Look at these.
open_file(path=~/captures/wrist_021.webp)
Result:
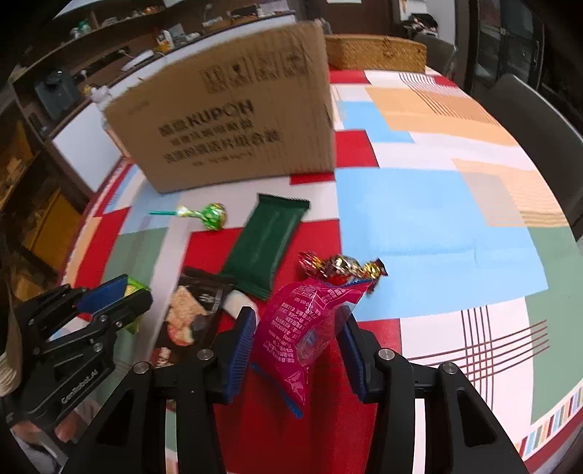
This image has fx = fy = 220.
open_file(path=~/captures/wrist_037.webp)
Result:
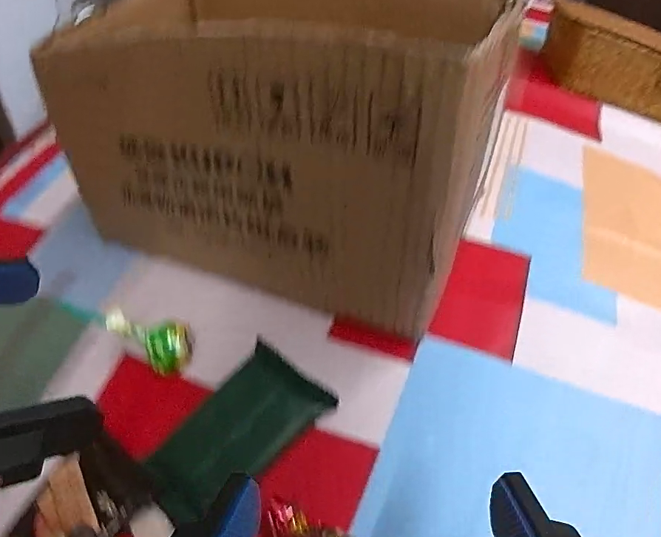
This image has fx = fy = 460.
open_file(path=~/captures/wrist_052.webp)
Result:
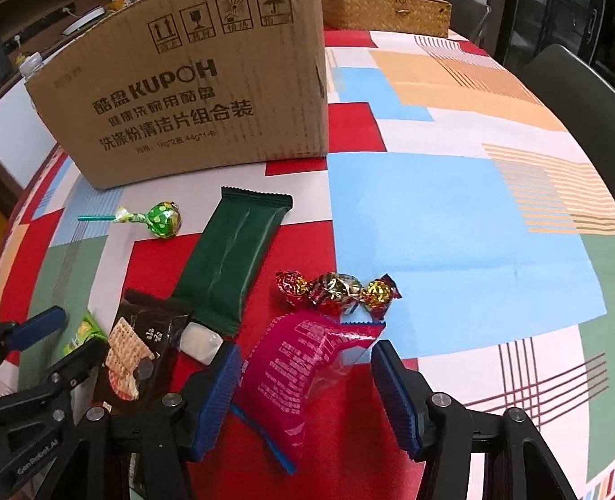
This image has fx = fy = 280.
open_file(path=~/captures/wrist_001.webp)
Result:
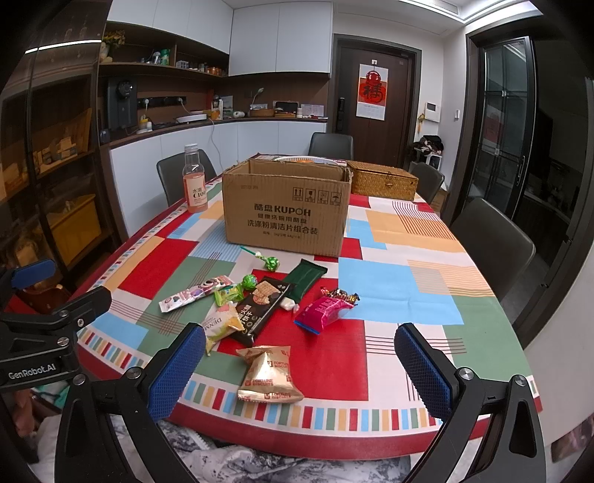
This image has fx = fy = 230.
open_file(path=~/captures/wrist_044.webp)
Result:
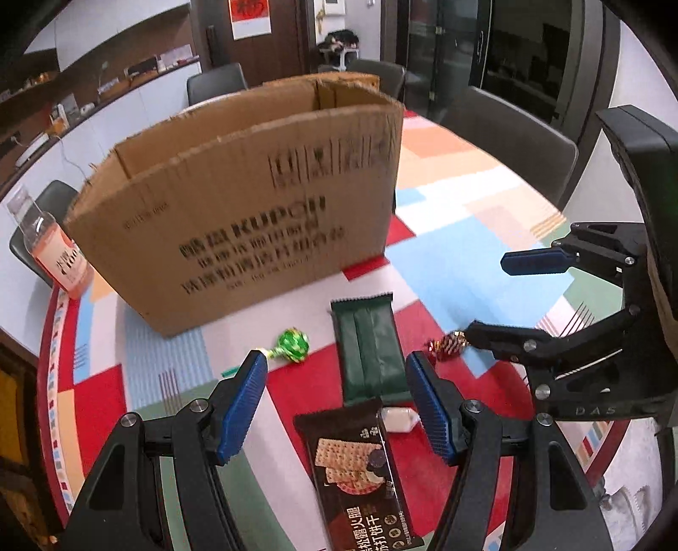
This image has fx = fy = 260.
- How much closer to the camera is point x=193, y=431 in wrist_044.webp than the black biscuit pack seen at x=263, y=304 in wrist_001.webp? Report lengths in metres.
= 0.25
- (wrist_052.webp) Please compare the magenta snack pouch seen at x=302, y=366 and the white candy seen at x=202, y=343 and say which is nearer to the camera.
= magenta snack pouch
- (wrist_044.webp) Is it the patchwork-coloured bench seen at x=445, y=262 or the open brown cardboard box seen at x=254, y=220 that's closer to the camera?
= open brown cardboard box
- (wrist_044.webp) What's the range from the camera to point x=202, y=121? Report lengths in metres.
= 0.19
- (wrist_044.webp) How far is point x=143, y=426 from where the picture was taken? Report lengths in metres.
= 0.06
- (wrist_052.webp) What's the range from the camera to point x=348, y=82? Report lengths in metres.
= 0.28
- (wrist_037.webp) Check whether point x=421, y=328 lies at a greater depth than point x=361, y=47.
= yes
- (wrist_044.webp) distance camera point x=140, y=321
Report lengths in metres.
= 0.22
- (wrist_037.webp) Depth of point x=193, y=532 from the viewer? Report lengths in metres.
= 0.09
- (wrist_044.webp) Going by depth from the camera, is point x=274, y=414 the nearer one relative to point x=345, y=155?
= no
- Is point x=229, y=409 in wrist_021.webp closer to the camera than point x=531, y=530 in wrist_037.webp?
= no
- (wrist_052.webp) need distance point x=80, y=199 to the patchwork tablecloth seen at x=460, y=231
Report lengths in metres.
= 0.36
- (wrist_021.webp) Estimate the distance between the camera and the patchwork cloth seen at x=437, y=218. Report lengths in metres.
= 0.17
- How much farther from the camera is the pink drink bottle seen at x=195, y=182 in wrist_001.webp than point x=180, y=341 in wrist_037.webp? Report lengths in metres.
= 0.33
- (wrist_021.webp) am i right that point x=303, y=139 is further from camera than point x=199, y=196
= no
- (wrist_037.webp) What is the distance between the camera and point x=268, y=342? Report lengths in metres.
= 0.23
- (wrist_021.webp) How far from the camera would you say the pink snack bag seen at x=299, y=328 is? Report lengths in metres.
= 0.10
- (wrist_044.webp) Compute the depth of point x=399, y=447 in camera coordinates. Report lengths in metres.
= 0.16
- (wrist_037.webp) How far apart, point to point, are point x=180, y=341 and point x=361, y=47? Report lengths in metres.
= 0.16
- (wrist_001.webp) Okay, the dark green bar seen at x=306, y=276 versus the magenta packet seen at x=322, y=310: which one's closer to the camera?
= magenta packet
